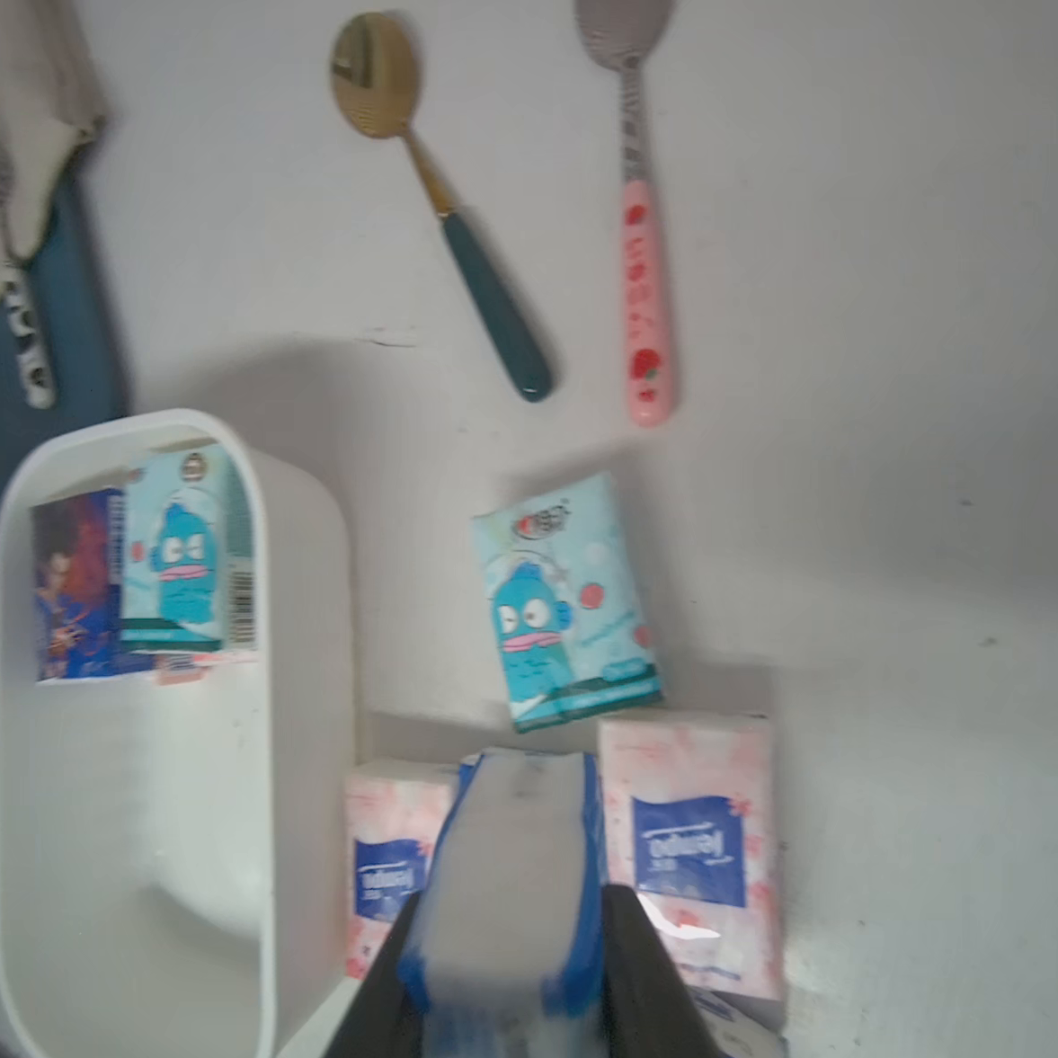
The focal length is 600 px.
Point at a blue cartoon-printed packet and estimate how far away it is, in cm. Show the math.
Pixel: (560, 586)
Edge pixels: (490, 620), (634, 586)
Size in the image = √((634 − 490)² + (620 − 586)²) = 148 px
Physical size ≈ 5.0 cm
Distance from the camera = focal length × physical size ÷ size in the image = 600 × 5.0 ÷ 148 = 20.3 cm
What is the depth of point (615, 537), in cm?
20.0
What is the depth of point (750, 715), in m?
0.188
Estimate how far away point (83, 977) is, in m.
0.270
